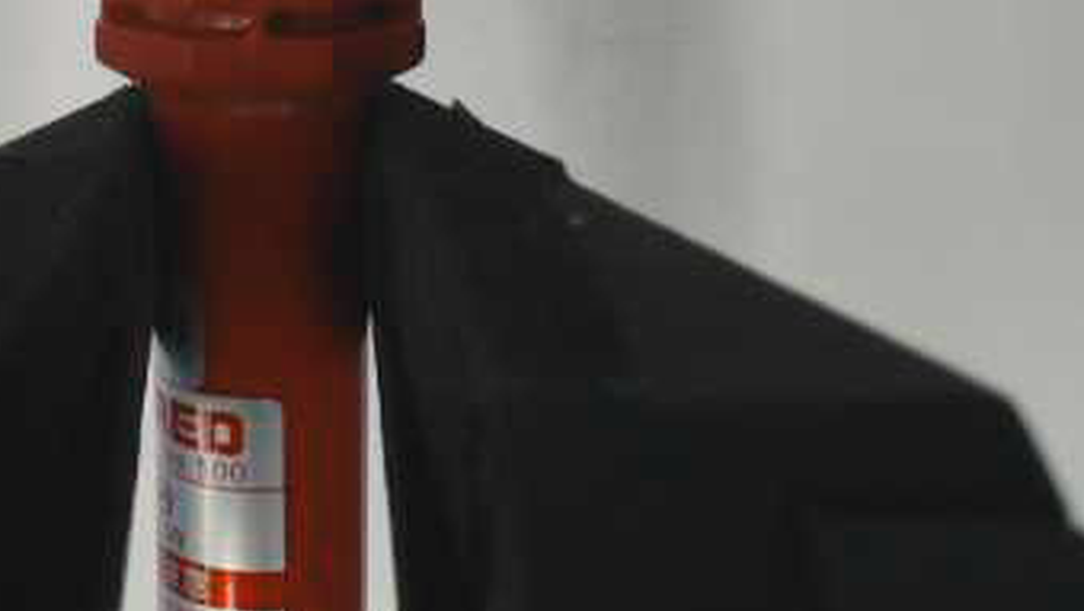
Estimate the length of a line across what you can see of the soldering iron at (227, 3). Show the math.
Actual span ≈ 2.4 cm
Endpoints: (97, 3), (420, 3)
Span in the image = 420 - 97 = 323 px
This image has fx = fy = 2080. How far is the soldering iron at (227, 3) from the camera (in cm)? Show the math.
Depth = focal length × actual span / span in the image = 2080 × 2.4 / 323 = 15.5 cm
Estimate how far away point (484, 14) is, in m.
0.221
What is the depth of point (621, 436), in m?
0.080
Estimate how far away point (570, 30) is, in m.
0.224
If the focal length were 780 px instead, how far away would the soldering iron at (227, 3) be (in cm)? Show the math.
Depth = focal length × actual span / span in the image = 780 × 2.4 / 323 = 5.8 cm
